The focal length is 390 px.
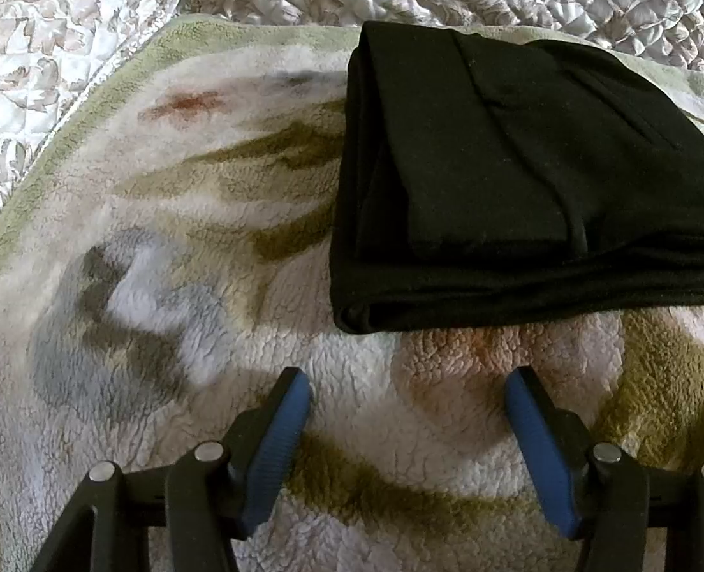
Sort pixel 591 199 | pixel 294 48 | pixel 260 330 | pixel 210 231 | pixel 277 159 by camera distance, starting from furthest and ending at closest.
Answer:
pixel 294 48 → pixel 277 159 → pixel 210 231 → pixel 260 330 → pixel 591 199

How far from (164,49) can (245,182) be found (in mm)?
220

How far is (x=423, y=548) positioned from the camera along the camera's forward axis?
0.276 feet

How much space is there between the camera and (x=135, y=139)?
0.20 meters

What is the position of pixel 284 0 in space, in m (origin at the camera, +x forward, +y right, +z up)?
(0.323, -0.081, 0.290)

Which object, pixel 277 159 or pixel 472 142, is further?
pixel 277 159

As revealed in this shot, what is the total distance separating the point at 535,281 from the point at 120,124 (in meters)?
0.25

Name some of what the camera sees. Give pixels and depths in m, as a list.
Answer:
- fleece blanket [168,331]: 0.129 m

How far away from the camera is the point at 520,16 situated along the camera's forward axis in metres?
0.30

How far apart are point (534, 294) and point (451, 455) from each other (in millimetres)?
57

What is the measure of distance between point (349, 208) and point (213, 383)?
78mm

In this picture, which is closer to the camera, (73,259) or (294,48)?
(73,259)

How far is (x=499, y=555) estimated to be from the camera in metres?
0.08

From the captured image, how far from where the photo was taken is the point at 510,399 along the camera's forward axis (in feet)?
0.34

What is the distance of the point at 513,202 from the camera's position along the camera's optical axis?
0.371 ft

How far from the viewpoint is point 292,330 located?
13.4 centimetres

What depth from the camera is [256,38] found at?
0.30 metres

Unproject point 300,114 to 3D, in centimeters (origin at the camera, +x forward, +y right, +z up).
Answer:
(21.2, -3.2, 9.9)
